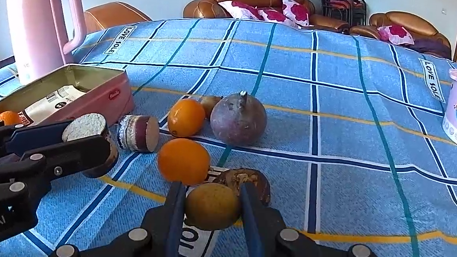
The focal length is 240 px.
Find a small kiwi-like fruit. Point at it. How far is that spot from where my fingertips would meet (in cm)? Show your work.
Where the fingertips would meet: at (212, 191), depth ≈ 12.9 cm
Small kiwi-like fruit: at (212, 207), depth ≈ 10.7 cm
Forward = object depth - fingertip depth = 10.7 - 12.9 = -2.2 cm
Right of the fingertips ≈ 0.0 cm
Down from the fingertips ≈ 0.1 cm
Distance = sqrt(forward^2 + right^2 + down^2) = sqrt((-2.2)^2 + 0.0^2 + 0.1^2) = 2.2 cm
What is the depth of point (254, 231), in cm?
8.2
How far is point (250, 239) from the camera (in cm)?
8.4
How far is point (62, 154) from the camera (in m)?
0.109
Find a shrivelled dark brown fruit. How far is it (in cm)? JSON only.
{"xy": [232, 178], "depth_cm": 15.9}
